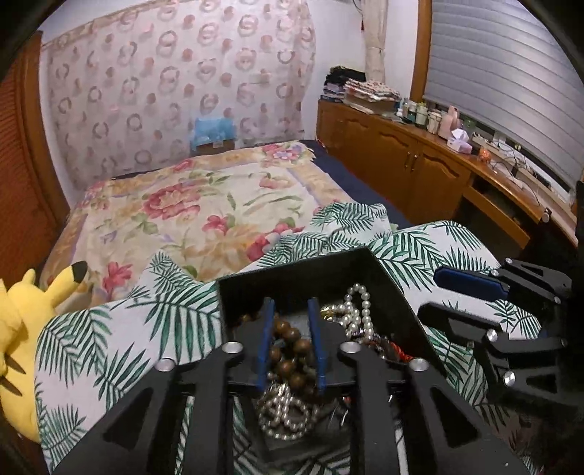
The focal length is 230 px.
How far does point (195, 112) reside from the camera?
1.46 m

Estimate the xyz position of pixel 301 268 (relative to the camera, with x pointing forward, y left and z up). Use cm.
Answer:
(17.3, -0.7, -1.5)

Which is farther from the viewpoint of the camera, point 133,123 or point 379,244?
point 133,123

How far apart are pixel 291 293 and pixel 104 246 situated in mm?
812

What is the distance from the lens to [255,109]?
1633mm

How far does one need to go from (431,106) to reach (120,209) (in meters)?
2.18

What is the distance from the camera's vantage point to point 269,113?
1.70 meters

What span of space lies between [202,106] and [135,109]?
567 millimetres

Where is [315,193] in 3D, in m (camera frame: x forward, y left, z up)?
(0.903, -0.095, 0.230)

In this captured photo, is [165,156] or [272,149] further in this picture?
[165,156]

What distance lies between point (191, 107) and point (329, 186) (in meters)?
1.37

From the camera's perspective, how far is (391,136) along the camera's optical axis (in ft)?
4.08

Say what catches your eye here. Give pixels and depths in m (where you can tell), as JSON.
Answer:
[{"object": "brown bead bracelet", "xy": [290, 347]}, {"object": "yellow plush toy", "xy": [18, 329]}, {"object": "floral blanket", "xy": [204, 205], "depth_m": 0.813}, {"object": "black open box", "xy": [321, 272], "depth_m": 0.183}]

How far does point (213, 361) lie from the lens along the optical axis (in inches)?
2.67

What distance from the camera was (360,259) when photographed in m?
0.19

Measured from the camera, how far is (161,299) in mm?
194

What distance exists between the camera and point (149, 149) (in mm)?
1451

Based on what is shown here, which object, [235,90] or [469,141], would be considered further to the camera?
[235,90]
